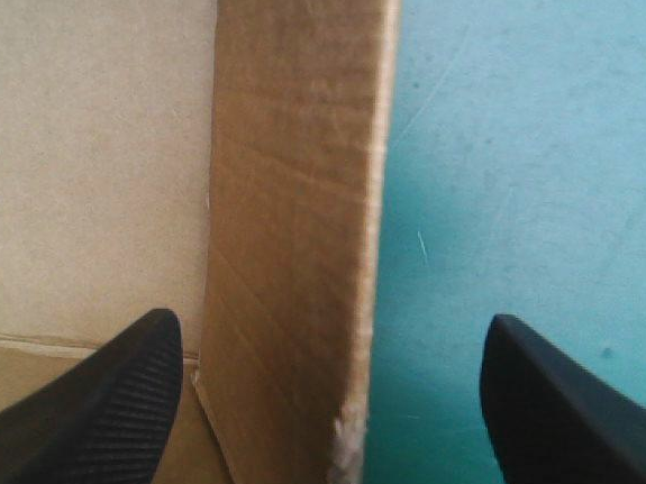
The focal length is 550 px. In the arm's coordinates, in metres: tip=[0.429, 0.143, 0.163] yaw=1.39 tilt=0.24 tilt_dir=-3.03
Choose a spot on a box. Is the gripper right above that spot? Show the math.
Box: at (93, 56)
Going straight down, the gripper lands at: (344, 265)
Offset right in the picture ≈ -0.086 m
Offset up in the picture ≈ 0.072 m
Picture right, in the arm's axes = (cos(yaw), sin(yaw)) = (cos(1.39), sin(1.39)) = (0.180, 0.984)
Picture up, in the arm's axes = (-sin(yaw), cos(yaw)) = (-0.984, 0.180)
Move = offset right × picture right + offset up × picture up = -0.086 × (0.180, 0.984) + 0.072 × (-0.984, 0.180) = (-0.086, -0.072) m
Goal = tip + move = (0.429, 0.143) + (-0.086, -0.072) = (0.343, 0.071) m
Length of the move = √((-0.086)² + (-0.072)²) = 0.112 m
Lined up (within 0.02 m)? 0.112 ≥ 0.02, so no
